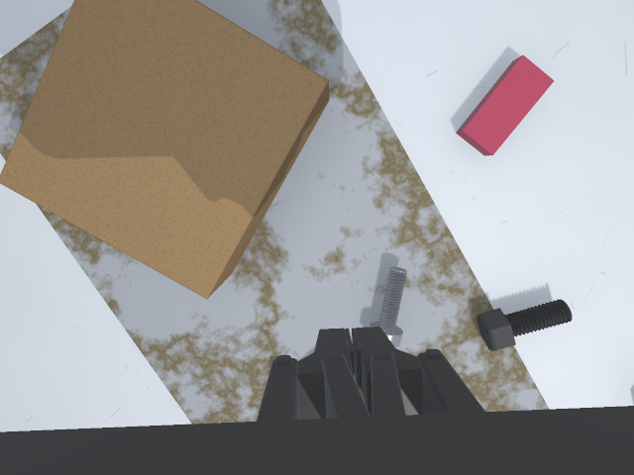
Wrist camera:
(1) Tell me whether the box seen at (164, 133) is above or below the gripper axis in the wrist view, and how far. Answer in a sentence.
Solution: In the end effector frame, the vertical misalignment between the approach axis and the box seen at (164, 133) is 86 millimetres up.
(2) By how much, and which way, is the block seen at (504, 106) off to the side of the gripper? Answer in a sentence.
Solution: For the fingers to line up with the block seen at (504, 106), the hand should shift 103 millimetres right.
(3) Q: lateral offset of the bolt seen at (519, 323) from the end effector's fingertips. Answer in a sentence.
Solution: Taken left-right from the claw, the bolt seen at (519, 323) is located 121 millimetres right.
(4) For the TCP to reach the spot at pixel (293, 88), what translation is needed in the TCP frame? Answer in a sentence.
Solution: To bring the fingertips to the spot at pixel (293, 88), the gripper must move 24 millimetres left, 108 millimetres up and 70 millimetres forward.
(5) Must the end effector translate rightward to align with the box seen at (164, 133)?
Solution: No
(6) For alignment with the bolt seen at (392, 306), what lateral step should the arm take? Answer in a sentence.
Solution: In the left-right direction, the bolt seen at (392, 306) is displaced from the claw by 38 millimetres right.
